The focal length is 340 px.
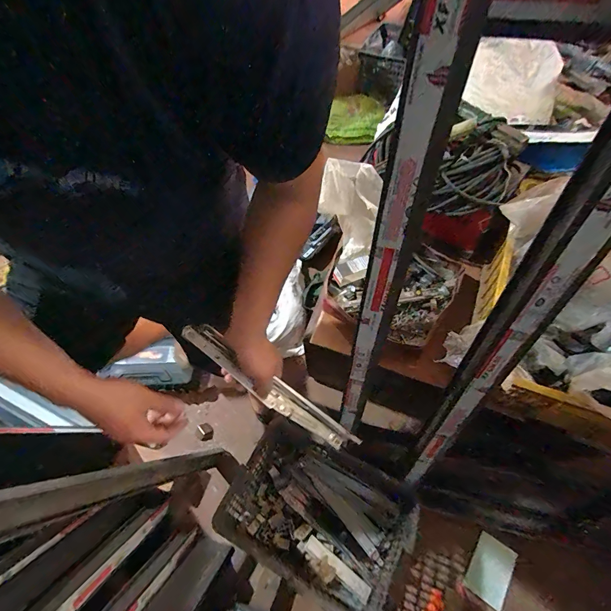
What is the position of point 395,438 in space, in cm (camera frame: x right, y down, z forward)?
(31.8, 46.9, 118.1)

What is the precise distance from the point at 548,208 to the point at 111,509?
4.323ft

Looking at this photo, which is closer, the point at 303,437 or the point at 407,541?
the point at 407,541

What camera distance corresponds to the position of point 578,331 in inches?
30.07

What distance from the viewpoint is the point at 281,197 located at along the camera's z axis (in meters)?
0.437

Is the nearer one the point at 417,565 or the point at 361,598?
the point at 361,598

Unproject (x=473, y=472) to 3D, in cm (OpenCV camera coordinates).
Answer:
(53.6, 53.5, 107.2)

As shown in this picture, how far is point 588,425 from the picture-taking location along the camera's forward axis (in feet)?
2.300

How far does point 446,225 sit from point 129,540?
124.8 cm

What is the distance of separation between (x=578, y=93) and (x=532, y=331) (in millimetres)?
1443

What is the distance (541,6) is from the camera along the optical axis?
321 mm

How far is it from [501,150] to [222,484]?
1277 mm

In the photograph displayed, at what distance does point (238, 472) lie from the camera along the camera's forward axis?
44.17 inches

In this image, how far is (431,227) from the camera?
1056 mm

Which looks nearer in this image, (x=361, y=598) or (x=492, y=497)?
(x=361, y=598)

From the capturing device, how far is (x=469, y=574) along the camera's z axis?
0.994m

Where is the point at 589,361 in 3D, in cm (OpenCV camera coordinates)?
(59.5, 11.7, 70.3)

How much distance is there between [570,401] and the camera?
62.2 centimetres

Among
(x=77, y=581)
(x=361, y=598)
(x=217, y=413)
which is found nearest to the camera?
(x=77, y=581)

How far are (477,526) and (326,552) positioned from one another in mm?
495

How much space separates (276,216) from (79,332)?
403mm

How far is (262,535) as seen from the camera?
0.981 m

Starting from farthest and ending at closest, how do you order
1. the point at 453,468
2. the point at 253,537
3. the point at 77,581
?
the point at 453,468 > the point at 253,537 > the point at 77,581
